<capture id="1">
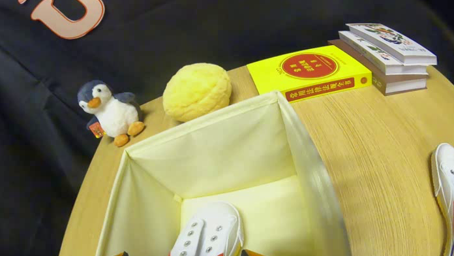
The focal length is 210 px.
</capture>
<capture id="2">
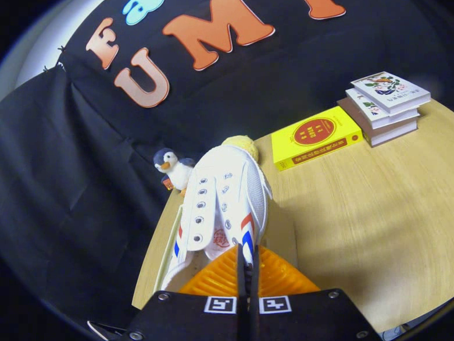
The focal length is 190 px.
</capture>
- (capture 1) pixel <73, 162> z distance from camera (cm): 81.6
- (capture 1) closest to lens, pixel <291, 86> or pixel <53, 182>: pixel <291, 86>
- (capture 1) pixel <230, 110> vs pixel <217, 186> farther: pixel <217, 186>
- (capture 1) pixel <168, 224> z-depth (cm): 27.2
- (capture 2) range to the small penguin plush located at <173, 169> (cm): 72.7
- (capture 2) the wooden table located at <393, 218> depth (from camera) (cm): 23.1
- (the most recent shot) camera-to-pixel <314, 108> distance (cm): 68.2
